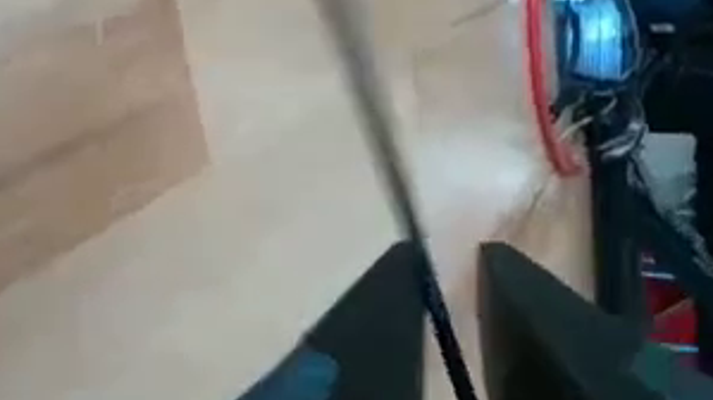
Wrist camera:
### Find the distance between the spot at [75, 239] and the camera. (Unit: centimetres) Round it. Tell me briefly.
The spot at [75, 239] sits 13 centimetres from the camera.

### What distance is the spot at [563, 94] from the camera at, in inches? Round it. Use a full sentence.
The spot at [563, 94] has a depth from the camera of 15 inches.

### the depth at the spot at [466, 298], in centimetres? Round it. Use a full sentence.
The camera sees the spot at [466, 298] at a depth of 29 centimetres.

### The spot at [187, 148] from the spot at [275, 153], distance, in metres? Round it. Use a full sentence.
The segment joining the spot at [187, 148] and the spot at [275, 153] has a length of 0.03 metres.

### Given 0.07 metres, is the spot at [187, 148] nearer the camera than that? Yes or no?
No.

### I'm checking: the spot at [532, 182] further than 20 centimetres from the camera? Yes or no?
Yes.

